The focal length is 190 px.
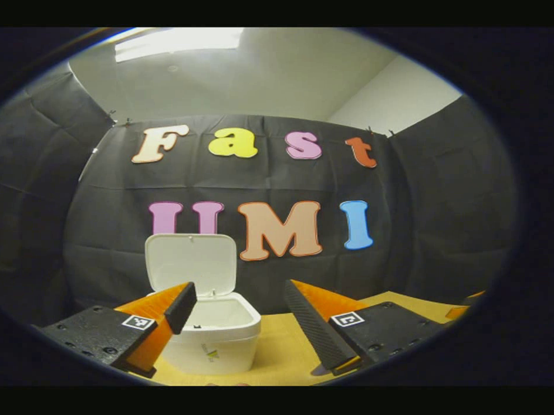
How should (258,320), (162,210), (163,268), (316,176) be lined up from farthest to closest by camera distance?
(316,176)
(162,210)
(163,268)
(258,320)

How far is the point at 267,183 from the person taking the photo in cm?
77.7

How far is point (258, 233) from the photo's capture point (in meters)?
0.72

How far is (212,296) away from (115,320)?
359 mm

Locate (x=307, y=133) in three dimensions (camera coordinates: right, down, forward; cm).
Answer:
(17.9, -43.9, 90.0)

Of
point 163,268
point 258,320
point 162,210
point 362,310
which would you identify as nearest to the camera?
point 362,310

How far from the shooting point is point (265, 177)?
2.579 feet

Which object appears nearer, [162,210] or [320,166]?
[162,210]

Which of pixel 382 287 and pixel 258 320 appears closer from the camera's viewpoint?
pixel 258 320

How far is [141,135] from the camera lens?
724 millimetres

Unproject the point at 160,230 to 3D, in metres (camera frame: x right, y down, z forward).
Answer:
(-0.465, 0.106, 0.634)

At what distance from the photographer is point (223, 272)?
37.3 cm

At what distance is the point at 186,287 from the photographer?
4.66 inches

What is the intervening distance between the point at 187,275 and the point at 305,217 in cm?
54.0

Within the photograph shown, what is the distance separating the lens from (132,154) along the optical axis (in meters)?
0.68

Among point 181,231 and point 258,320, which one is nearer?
point 258,320

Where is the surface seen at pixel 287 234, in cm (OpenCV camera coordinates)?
(4.6, 12.4, 74.1)

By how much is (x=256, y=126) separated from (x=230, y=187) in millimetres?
421

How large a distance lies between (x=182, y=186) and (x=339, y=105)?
1.70 metres

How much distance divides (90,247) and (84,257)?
0.237 ft

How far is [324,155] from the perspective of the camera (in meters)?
0.87

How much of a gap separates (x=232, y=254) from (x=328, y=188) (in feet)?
1.94

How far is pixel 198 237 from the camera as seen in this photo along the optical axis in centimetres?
35.4
